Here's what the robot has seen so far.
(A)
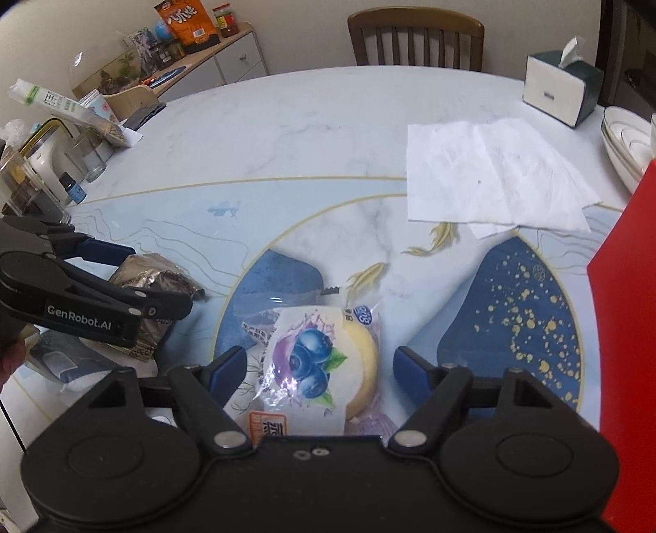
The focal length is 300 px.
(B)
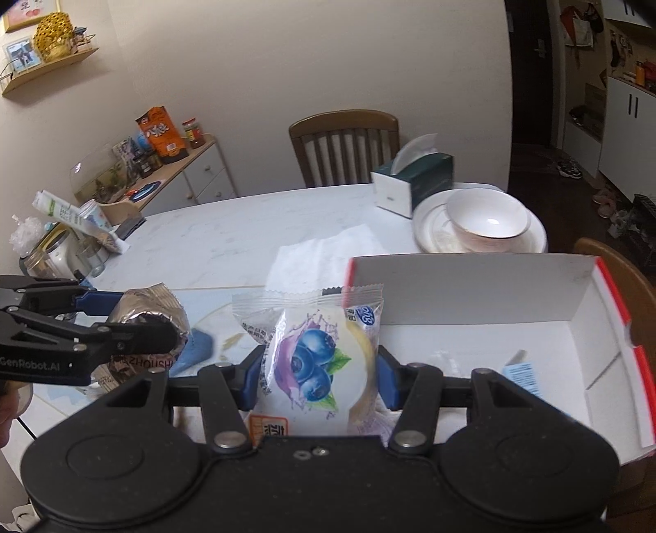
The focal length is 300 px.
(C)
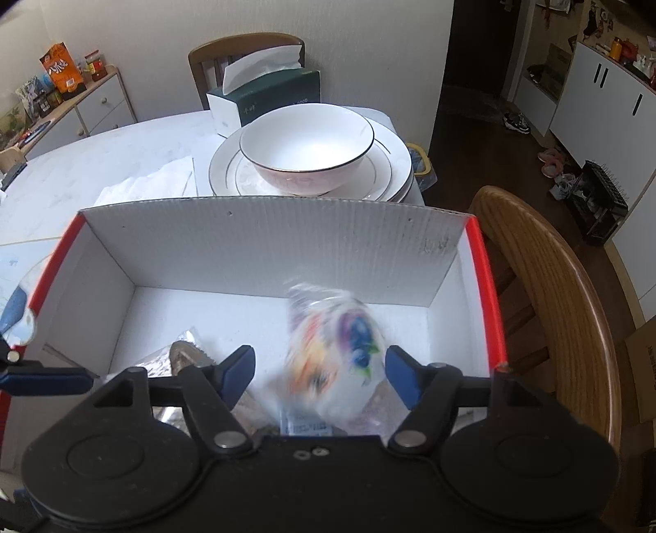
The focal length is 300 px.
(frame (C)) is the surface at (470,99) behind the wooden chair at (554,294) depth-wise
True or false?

true

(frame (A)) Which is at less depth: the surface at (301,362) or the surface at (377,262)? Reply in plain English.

The surface at (301,362) is closer to the camera.

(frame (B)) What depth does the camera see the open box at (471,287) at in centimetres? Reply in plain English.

I'd say 29.5 centimeters.

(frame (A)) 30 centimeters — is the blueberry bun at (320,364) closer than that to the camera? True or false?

true

